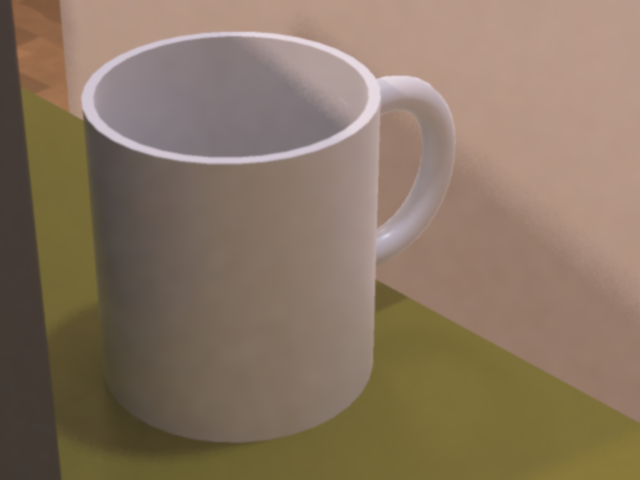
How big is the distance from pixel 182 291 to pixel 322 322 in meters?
0.038

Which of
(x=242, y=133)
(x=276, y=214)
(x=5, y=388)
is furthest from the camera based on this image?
(x=242, y=133)

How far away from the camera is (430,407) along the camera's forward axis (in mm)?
428

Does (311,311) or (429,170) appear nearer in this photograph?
(311,311)

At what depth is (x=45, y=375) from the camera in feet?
0.998

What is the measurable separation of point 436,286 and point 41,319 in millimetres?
529

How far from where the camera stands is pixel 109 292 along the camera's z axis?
410 millimetres

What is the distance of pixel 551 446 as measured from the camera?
1.356 ft

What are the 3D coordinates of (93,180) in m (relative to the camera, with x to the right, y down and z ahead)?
(-0.058, -0.015, 0.398)

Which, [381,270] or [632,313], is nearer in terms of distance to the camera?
[632,313]

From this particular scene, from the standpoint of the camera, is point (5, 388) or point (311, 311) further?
point (311, 311)

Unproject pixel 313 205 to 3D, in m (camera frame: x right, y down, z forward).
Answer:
(-0.002, -0.009, 0.383)

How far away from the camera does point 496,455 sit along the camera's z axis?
41.0 centimetres

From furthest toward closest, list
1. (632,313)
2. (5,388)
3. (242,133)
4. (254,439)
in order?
(632,313) > (242,133) > (254,439) > (5,388)

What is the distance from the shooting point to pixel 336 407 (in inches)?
16.65

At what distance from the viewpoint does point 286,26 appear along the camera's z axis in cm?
82.5

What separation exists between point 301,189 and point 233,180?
1.8 centimetres

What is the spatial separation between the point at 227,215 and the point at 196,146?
0.247ft

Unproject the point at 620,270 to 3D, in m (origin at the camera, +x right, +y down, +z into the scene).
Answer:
(0.138, 0.014, 0.716)

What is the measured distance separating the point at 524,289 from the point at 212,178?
0.416 m

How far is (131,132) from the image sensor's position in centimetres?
43.2

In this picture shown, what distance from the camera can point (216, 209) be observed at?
377 mm

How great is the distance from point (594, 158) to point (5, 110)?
0.465m
